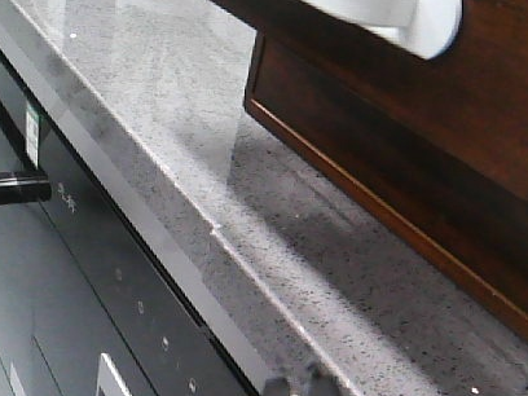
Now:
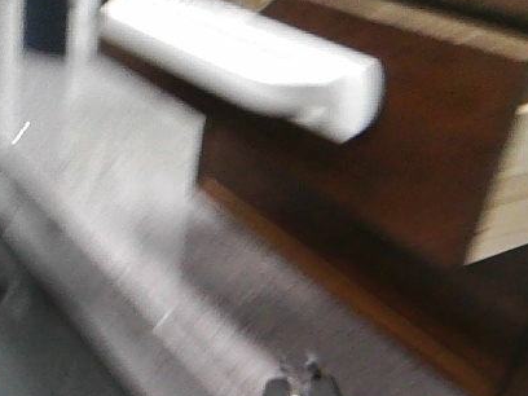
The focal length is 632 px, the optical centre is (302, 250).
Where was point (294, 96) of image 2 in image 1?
[380, 4]
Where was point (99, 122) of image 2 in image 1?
[146, 33]
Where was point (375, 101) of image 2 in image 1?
[459, 20]
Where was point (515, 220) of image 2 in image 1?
out of view
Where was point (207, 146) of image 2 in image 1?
[259, 64]
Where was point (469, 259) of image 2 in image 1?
out of view
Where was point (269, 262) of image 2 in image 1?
[318, 188]
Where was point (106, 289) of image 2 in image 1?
[154, 204]
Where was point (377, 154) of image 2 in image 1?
[458, 76]
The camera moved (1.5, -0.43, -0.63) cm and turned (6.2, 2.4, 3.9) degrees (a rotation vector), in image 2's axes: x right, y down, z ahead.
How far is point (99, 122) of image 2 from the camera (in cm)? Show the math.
Same point in image 1: (146, 33)
Lens distortion: small
Corrected for the turn = (146, 33) rotated by (-6.2, -2.4, -3.9) degrees = (111, 117)
Disparity in x = 111 - 99 = 12 px
Pixels from centre = 111 - 302 = -191 px
Depth = (focal length × move right - pixels from centre × move ahead) / disparity = (632 × 1.5 - (-191) × (-0.63)) / 12 = (948 - 120.33) / 12 = 827.67 / 12 = 69.0 cm
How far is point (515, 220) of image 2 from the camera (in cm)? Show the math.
Same point in image 1: out of view, so can't triangulate
Depth by eye ≈ 25.3 cm
